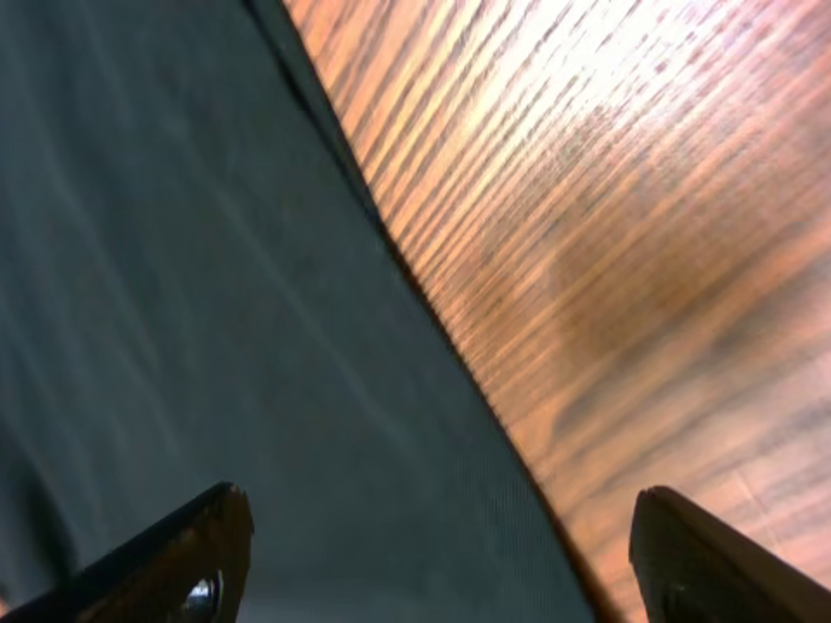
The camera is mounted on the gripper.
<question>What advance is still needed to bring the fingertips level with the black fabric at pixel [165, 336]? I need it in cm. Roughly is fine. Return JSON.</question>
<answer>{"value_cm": 11}</answer>
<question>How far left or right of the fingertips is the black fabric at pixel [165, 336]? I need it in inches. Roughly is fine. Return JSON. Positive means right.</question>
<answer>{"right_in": -4}</answer>
